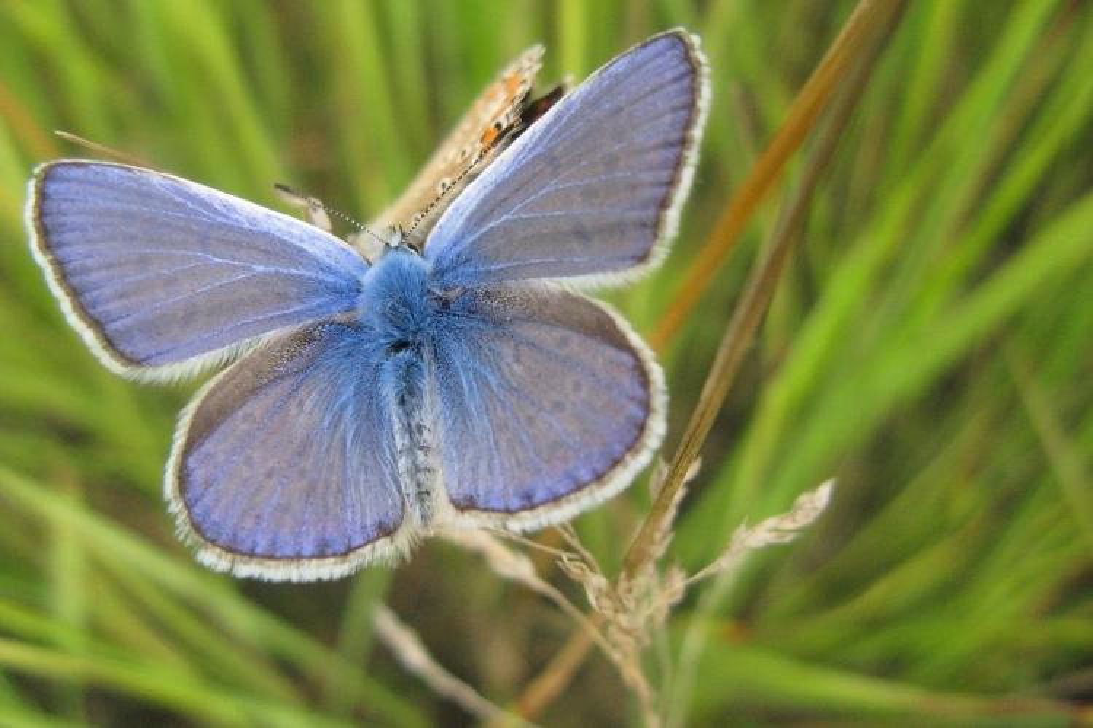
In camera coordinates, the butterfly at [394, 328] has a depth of 7.9 centimetres.
